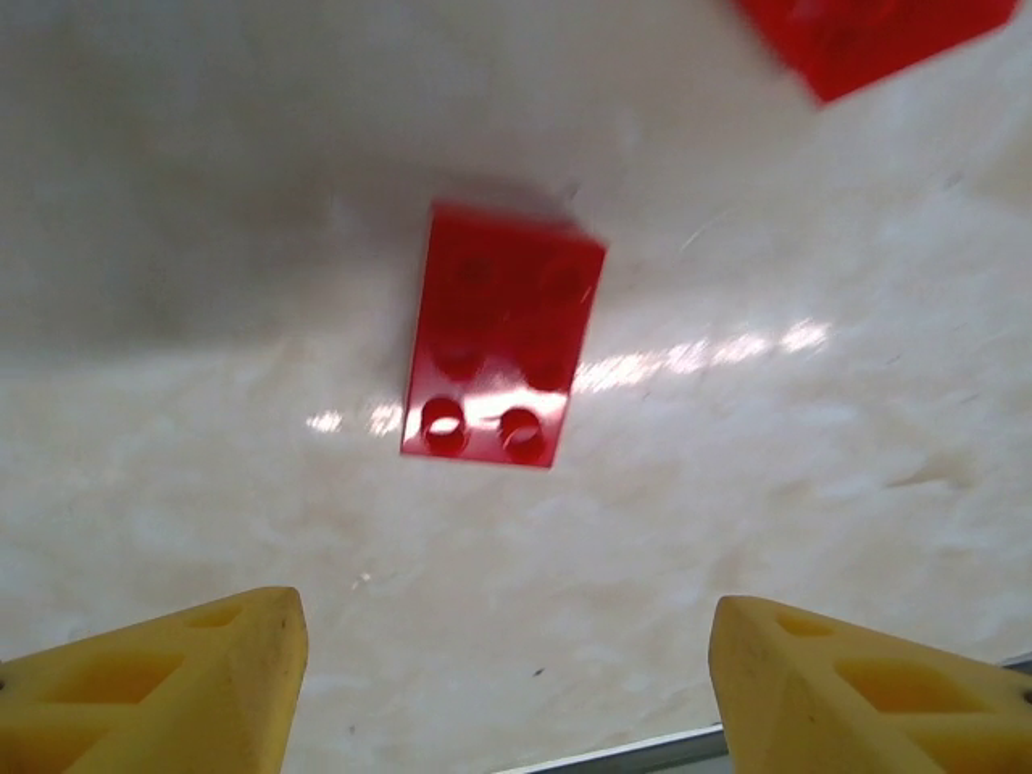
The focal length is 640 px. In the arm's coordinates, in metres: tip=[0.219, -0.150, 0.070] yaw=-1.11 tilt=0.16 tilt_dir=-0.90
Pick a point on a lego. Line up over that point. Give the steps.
Lego: at (871, 39)
Going straight down, the gripper lands at: (479, 481)
Error right in the image ~ 0.066 m
Error up in the image ~ 0.080 m
Image right, in the arm's axes = (cos(yaw), sin(yaw)) = (cos(-1.11), sin(-1.11)) = (0.445, -0.896)
Image up, in the arm's axes = (-sin(yaw), cos(yaw)) = (0.896, 0.445)
Move = error right * image right + error up * image up = 0.066 * (0.445, -0.896) + 0.080 * (0.896, 0.445) = (0.101, -0.024) m
New position = tip + move = (0.219, -0.150) + (0.101, -0.024) = (0.320, -0.174) m
Distance to move = sqrt(0.101**2 + (-0.024)**2) = 0.104 m
Lined up before the move (within 0.02 m)? 0.104 >= 0.02, so no
